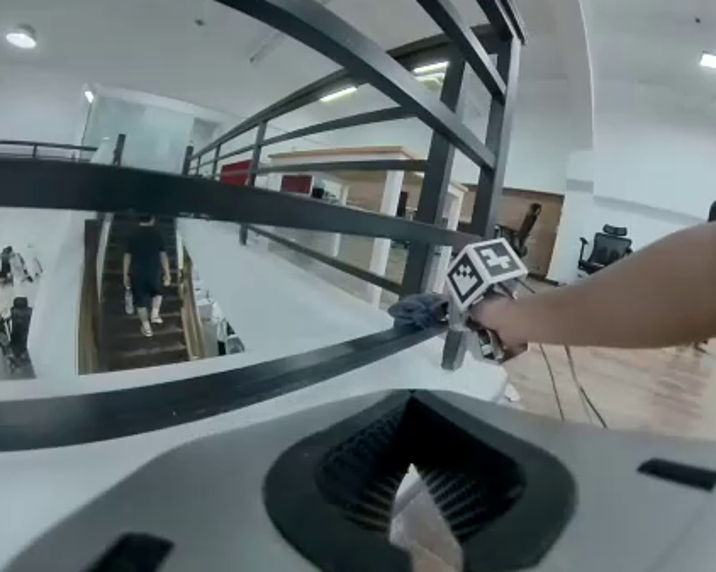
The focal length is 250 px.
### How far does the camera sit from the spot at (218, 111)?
It's 16 feet away.

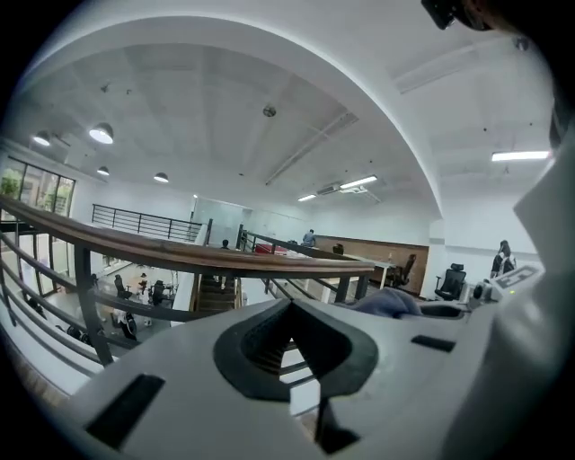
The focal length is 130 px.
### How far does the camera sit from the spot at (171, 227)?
It's 16 feet away.

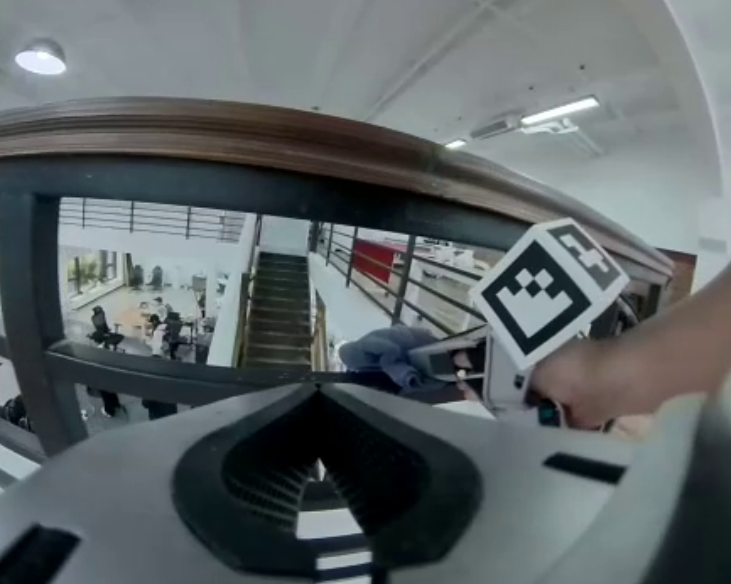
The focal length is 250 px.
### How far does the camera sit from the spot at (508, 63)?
It's 8 feet away.

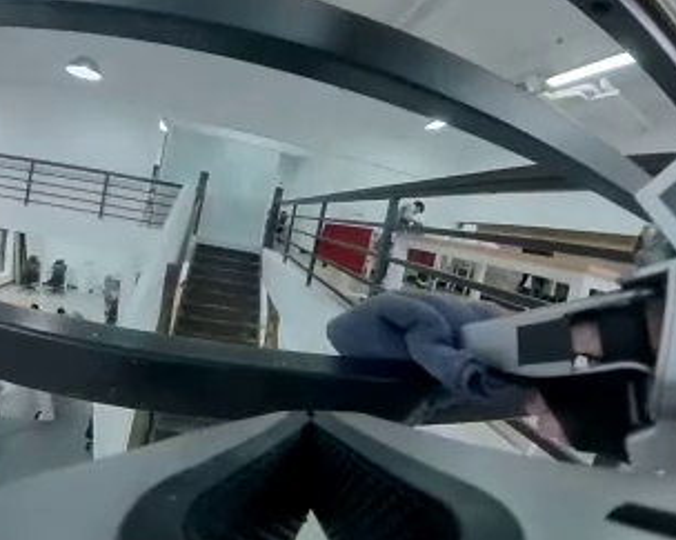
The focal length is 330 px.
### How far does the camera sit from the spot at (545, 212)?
It's 17 feet away.

